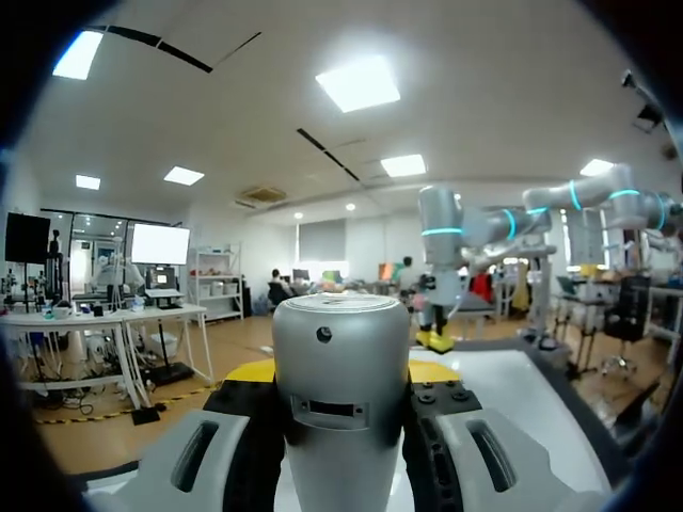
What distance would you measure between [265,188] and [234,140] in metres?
1.638

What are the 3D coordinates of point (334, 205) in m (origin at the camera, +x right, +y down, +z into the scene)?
(-0.265, -1.274, 4.782)

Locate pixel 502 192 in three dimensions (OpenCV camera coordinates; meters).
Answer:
(3.099, -1.433, 3.579)

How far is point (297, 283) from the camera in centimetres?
571.5

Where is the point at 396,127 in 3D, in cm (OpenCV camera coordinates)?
(57.2, -157.8, 222.2)

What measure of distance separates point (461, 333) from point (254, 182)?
4.212 metres

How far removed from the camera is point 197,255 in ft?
12.082

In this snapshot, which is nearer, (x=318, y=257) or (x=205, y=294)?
(x=205, y=294)

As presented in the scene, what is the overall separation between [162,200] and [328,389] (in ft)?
17.686

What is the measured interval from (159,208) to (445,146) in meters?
5.949

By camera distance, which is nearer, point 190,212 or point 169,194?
point 169,194

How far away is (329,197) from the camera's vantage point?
4451mm

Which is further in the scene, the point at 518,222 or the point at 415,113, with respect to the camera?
the point at 415,113

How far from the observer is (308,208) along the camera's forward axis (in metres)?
4.922

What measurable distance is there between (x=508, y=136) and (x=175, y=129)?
3987mm

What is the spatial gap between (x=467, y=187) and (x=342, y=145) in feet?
8.164

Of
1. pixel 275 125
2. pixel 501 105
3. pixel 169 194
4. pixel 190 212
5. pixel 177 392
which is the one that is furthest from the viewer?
pixel 190 212

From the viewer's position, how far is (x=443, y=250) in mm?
482

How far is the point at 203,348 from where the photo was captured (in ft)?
8.250

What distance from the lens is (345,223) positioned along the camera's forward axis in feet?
18.075

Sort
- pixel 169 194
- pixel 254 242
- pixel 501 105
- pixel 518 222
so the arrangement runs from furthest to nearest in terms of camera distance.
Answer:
pixel 254 242
pixel 169 194
pixel 501 105
pixel 518 222

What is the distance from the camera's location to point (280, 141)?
242.8 centimetres

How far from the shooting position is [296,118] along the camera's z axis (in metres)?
2.012
